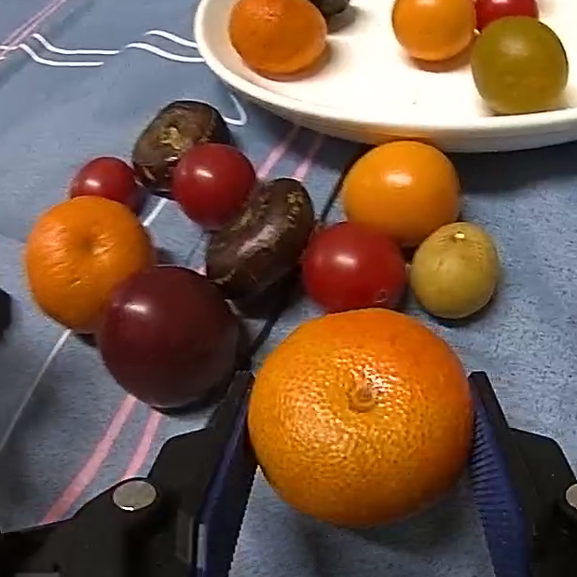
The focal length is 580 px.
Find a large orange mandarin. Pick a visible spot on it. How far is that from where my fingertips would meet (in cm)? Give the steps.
Where the fingertips would meet: at (368, 400), depth: about 12.9 cm
Large orange mandarin: at (361, 415), depth: about 9.4 cm
Ahead = object depth - fingertip depth = 9.4 - 12.9 = -3.5 cm
Right of the fingertips: about -0.1 cm
Down from the fingertips: about -0.7 cm
Distance = sqrt(ahead^2 + right^2 + down^2) = sqrt((-3.5)^2 + (-0.1)^2 + (-0.7)^2) = 3.6 cm
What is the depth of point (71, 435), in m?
0.16
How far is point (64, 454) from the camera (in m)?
0.15
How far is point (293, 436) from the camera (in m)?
0.09
